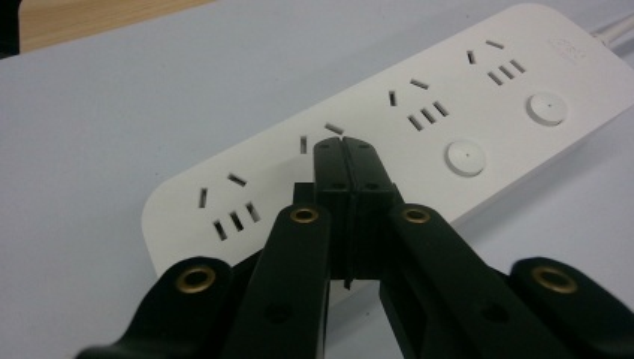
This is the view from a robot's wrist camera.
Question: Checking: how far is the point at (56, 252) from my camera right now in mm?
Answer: ~143mm

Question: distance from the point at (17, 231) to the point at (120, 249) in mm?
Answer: ~51mm

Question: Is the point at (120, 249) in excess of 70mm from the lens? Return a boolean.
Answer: True

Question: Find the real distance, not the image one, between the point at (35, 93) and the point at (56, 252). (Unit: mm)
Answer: ~98mm

